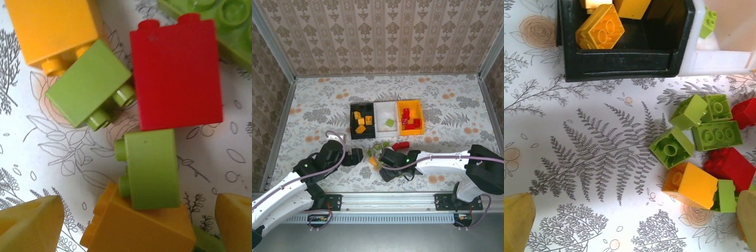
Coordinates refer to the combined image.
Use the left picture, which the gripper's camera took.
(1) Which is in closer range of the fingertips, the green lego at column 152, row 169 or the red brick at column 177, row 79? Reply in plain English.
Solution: The green lego sits closer.
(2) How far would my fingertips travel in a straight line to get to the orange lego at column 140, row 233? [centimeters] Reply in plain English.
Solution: 1.4 centimeters.
